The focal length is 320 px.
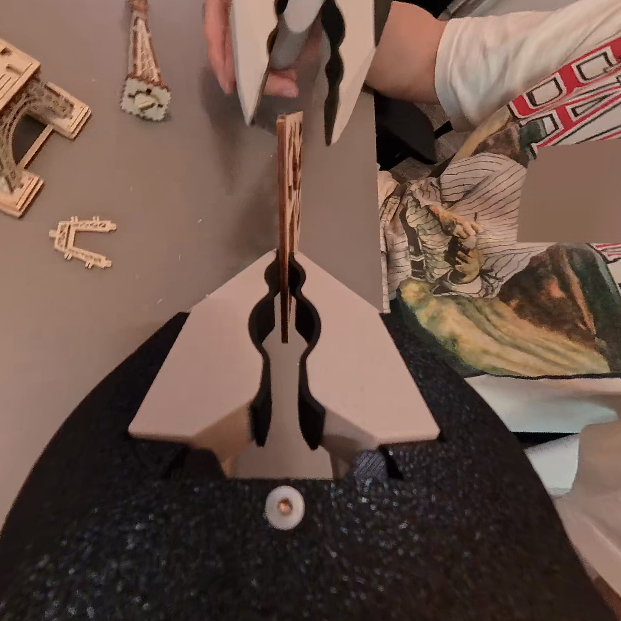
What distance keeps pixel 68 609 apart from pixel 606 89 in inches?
18.60

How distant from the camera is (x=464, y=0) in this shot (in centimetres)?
266.4

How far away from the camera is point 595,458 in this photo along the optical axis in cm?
29.9

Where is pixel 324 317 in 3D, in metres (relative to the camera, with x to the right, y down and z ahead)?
(0.003, 0.001, 0.097)

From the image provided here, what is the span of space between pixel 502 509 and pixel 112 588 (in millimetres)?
60

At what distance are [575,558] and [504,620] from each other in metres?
0.02

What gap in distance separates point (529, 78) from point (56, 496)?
20.17 inches

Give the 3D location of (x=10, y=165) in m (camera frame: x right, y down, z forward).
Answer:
(-0.150, -0.073, 0.143)

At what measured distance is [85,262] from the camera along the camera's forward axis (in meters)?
0.17

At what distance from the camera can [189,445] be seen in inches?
2.50

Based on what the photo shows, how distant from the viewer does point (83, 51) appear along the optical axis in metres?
0.19

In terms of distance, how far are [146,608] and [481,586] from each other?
43 mm

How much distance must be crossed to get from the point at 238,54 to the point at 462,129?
41.6 centimetres

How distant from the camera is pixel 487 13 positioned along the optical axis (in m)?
2.57

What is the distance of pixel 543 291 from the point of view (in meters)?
0.30

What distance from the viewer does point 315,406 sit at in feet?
0.24

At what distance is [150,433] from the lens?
64 millimetres

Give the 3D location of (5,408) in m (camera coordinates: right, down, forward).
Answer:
(-0.143, 0.045, 0.142)
